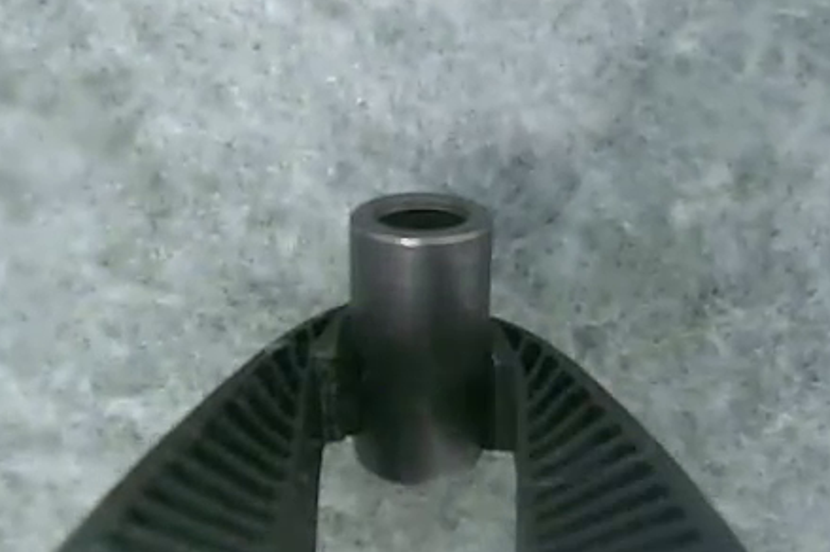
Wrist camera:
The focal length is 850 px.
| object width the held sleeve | 20 mm |
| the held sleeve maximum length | 40 mm |
